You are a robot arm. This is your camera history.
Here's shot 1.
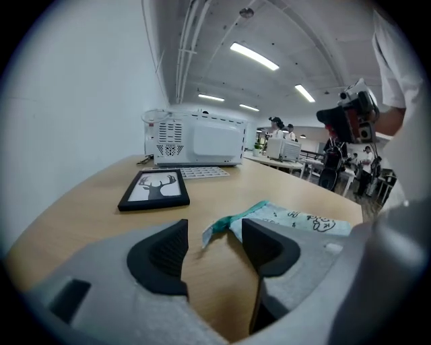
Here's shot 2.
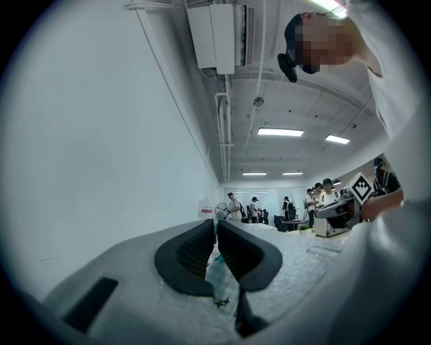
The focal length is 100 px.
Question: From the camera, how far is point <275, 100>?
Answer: roughly 218.9 centimetres

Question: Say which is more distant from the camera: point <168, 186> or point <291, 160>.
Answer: point <291, 160>

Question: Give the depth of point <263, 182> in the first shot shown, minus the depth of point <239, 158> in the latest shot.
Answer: -500.1 centimetres

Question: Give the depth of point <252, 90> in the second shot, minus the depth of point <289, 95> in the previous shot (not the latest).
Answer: -180.5 centimetres

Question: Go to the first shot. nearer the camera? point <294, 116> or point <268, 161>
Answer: point <268, 161>

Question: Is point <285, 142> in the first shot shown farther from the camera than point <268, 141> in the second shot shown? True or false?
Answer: false

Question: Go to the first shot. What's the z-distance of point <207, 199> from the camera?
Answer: roughly 25.2 centimetres

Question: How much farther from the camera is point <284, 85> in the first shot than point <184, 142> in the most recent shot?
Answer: 187.5 centimetres

